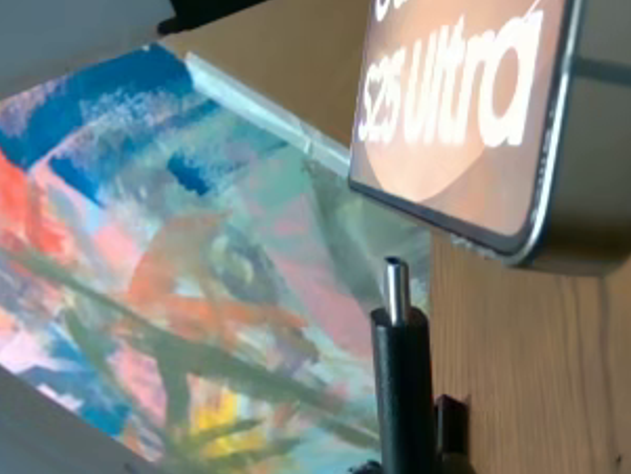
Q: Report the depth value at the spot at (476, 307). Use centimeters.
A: approx. 59.8cm
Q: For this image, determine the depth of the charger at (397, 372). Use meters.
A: approx. 0.082m
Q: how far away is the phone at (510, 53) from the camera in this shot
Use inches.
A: approx. 2.1in
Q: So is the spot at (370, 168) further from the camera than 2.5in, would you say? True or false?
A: true
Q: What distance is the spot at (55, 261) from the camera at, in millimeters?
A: approx. 1054mm
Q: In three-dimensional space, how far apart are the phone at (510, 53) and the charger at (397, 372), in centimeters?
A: approx. 4.3cm
